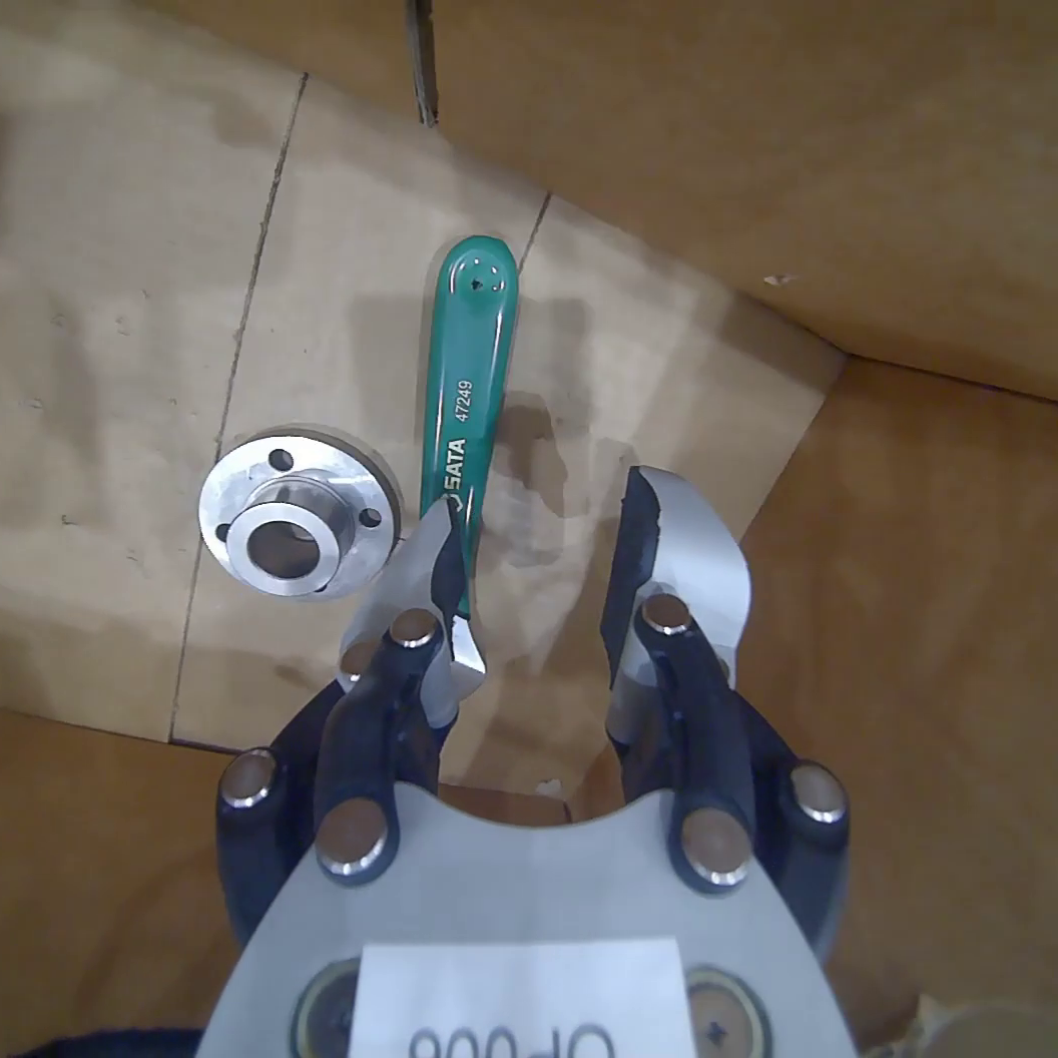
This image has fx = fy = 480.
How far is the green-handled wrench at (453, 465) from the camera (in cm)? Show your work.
True size ~ 1.9 cm
Edge pixels: (422, 463), (489, 469)
Apparent size = sqrt((489 - 422)**2 + (469 - 463)**2) = 67 px
Depth = focal length * true size / apparent size = 480 * 1.9 / 67 = 13.6 cm
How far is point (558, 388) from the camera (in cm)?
14.5
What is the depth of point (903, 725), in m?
0.109
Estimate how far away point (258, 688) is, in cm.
17.2
